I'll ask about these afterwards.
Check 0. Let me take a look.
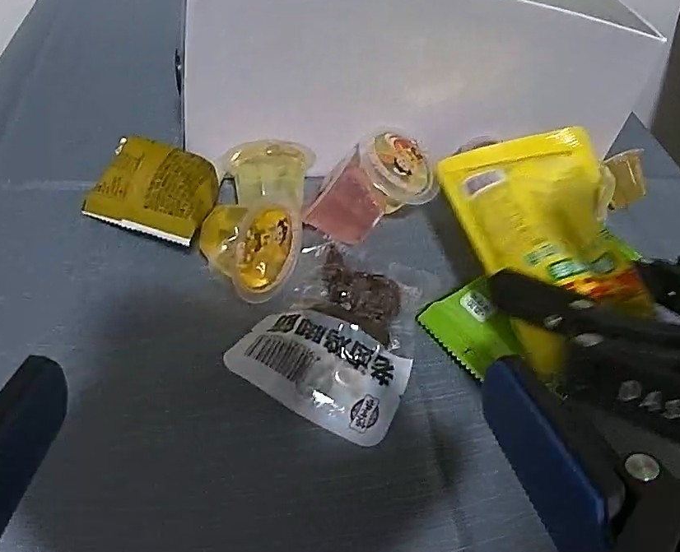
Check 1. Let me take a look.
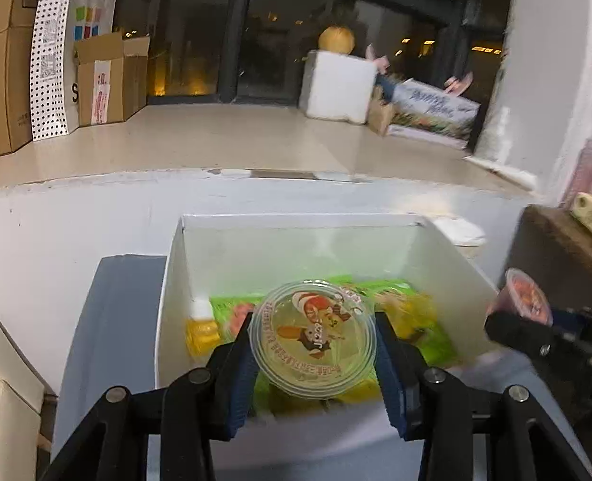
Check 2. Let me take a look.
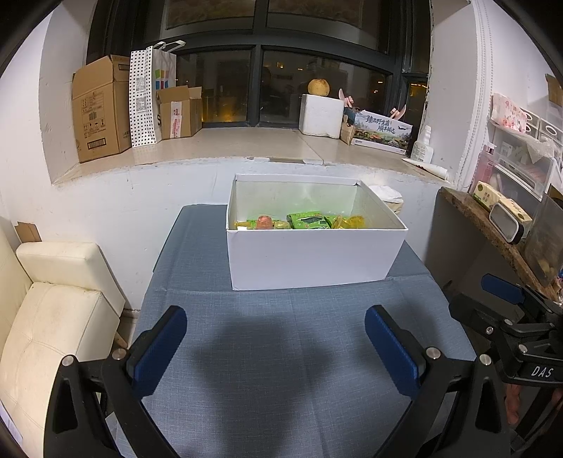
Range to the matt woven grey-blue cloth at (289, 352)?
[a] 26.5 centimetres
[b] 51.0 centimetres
[a] 26.5 centimetres
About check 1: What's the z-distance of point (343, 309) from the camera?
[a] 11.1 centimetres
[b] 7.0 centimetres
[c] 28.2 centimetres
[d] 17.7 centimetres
[a] 11.1 centimetres
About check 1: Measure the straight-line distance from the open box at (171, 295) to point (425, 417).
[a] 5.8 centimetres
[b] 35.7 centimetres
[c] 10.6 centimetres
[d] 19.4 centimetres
[d] 19.4 centimetres
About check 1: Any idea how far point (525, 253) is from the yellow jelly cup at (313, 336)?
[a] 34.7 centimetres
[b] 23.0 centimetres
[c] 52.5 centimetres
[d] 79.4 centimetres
[d] 79.4 centimetres
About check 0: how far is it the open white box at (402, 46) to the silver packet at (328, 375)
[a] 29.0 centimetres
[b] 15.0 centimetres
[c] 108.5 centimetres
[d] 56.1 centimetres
[b] 15.0 centimetres
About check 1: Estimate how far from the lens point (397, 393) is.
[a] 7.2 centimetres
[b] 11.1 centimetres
[a] 7.2 centimetres
